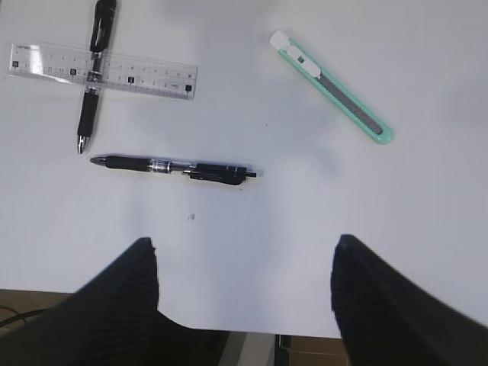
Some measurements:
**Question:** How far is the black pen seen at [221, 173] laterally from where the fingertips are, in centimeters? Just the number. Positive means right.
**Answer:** -1.4

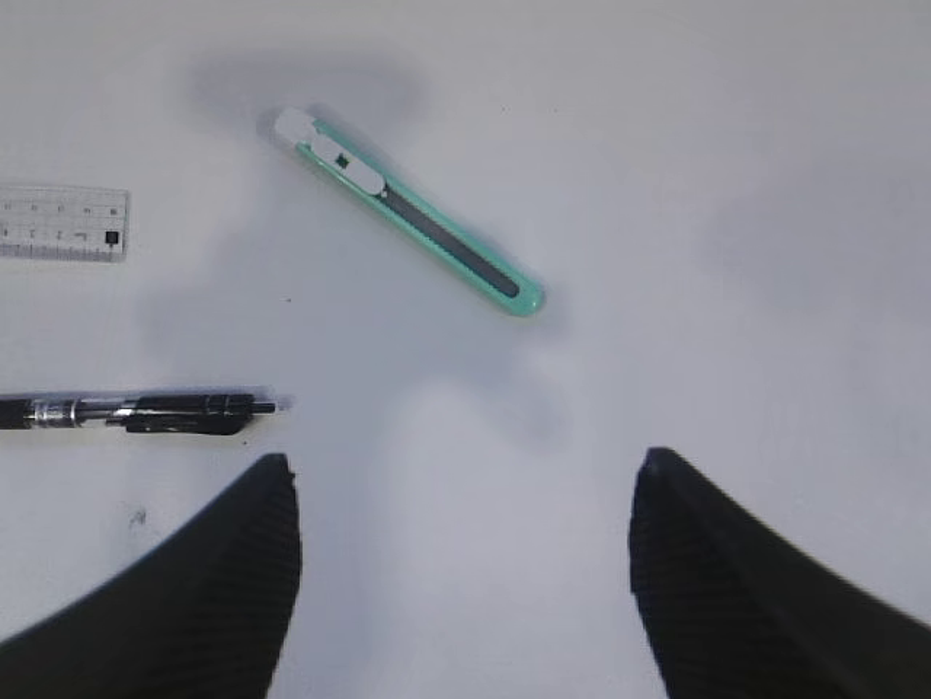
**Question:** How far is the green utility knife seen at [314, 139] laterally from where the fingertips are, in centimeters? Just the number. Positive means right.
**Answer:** -5.4

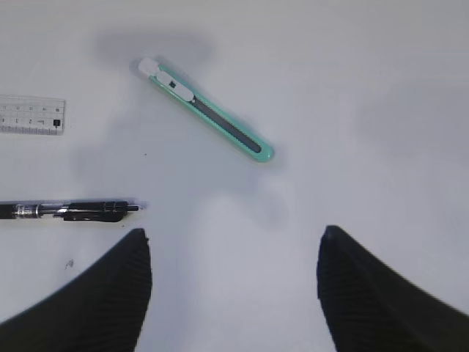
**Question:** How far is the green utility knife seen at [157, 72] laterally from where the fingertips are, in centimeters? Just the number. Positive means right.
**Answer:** -5.6

